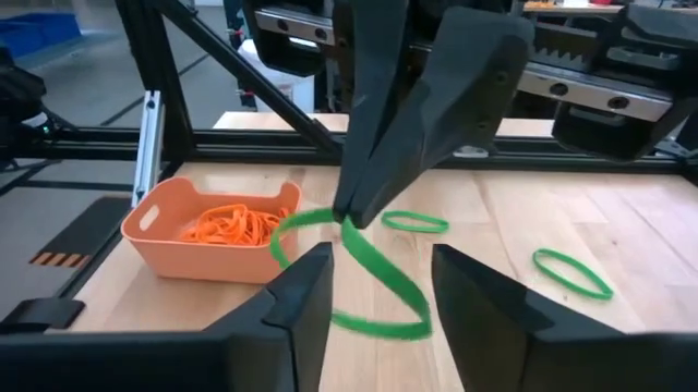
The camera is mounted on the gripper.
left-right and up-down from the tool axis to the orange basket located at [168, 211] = Left: 0.20 m and down: 0.09 m.
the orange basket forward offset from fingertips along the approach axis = 0.24 m.
